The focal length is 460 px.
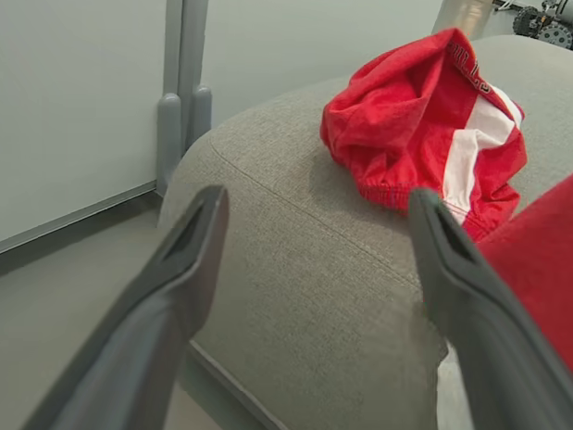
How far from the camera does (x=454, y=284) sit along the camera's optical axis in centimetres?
7.6

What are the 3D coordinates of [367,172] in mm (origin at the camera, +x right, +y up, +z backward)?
(63, 33, -344)

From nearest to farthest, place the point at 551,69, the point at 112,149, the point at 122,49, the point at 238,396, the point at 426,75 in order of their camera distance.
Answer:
the point at 426,75 → the point at 238,396 → the point at 122,49 → the point at 112,149 → the point at 551,69

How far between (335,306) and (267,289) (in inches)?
2.53

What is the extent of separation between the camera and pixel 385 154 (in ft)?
1.117

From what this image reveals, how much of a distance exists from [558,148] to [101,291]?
624mm

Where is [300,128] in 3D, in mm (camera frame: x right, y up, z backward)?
(15, 86, -445)

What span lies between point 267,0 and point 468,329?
30.85 inches

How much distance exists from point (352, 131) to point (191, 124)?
0.493 metres

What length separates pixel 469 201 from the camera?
33.3 cm

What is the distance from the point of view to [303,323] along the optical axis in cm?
37.5

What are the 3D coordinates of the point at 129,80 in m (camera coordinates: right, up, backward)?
(-0.220, 0.190, -0.629)

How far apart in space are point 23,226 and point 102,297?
0.143 m

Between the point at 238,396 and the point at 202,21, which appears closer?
the point at 238,396

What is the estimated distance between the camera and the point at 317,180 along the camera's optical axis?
0.393m

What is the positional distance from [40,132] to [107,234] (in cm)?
23.1

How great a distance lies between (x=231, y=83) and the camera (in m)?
0.797

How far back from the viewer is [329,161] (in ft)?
1.327

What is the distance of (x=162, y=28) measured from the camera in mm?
625

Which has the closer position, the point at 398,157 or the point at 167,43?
the point at 398,157

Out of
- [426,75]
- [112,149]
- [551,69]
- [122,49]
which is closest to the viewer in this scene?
[426,75]

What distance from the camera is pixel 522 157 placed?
1.210ft

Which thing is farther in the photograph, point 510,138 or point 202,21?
point 202,21
